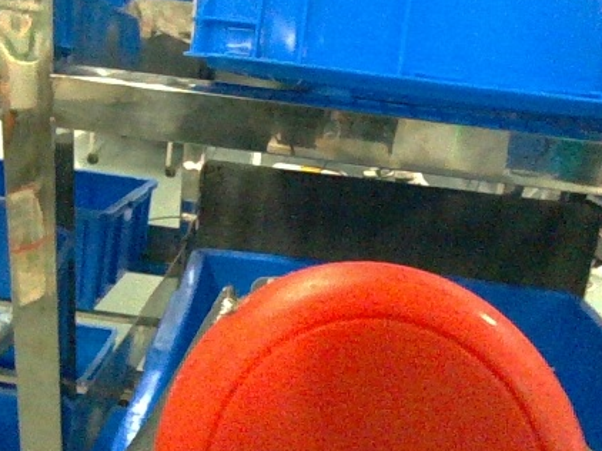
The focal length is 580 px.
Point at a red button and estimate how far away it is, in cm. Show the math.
Location: (377, 391)
Edge pixels: (171, 383), (561, 383)
Span in pixels = 561 - 171 = 390 px
Actual span ≈ 4.9 cm
Distance from the camera = focal length * actual span / span in pixels = 580 * 4.9 / 390 = 7.3 cm
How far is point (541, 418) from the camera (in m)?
0.07
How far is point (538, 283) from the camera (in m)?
0.73
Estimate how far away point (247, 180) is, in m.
0.70
